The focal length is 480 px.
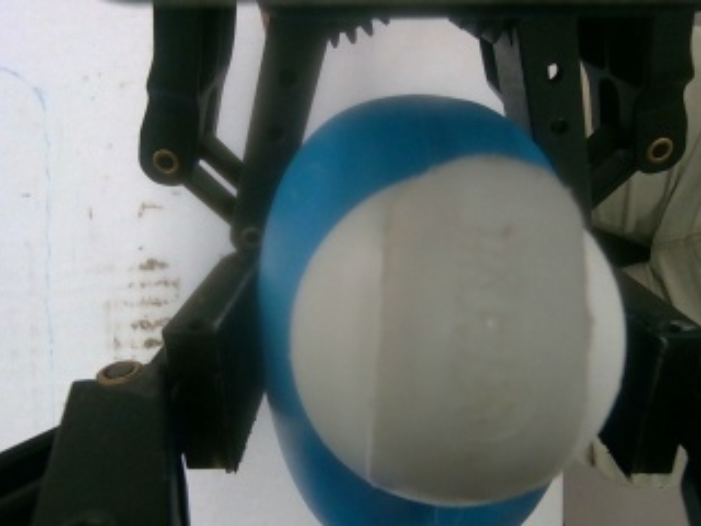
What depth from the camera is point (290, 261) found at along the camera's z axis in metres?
0.073

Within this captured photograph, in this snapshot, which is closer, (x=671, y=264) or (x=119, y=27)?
(x=119, y=27)

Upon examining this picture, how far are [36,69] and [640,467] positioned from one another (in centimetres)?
34.1

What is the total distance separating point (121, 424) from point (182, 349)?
1.3 centimetres

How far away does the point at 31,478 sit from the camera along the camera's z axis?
6.8 centimetres

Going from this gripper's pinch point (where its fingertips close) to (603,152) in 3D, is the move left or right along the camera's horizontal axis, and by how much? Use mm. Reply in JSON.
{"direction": "right", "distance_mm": 40}

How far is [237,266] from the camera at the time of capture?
0.294 feet

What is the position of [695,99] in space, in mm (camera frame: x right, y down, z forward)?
(282, -133, 377)

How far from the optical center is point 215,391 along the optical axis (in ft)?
0.239

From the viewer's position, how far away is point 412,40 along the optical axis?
273 millimetres

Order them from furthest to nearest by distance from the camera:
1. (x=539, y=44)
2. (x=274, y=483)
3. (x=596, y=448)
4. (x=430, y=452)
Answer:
(x=596, y=448)
(x=274, y=483)
(x=539, y=44)
(x=430, y=452)

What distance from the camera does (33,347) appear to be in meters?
0.281

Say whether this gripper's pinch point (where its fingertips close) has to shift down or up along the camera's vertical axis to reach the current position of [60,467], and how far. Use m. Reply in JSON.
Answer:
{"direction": "down", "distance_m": 0.016}

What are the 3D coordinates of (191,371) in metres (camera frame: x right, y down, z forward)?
(-0.024, 0.016, 0.072)

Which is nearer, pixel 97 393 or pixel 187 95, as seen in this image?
pixel 97 393

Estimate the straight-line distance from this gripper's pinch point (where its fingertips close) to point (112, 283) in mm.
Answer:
224

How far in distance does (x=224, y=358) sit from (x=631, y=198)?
0.437 metres

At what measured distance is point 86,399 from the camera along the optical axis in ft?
0.216

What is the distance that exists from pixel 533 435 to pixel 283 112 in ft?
0.227

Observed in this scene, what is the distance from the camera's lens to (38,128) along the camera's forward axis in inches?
11.04

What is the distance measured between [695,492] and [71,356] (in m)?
0.302

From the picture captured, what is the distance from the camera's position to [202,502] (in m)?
0.278

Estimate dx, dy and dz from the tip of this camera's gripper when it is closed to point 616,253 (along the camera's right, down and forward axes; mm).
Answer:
(261, -18, 365)

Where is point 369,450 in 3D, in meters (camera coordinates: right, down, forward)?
(0.002, 0.025, 0.062)

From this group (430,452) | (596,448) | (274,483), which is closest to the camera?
(430,452)

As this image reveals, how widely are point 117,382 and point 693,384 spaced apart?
0.087 meters

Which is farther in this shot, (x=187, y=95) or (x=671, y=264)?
(x=671, y=264)
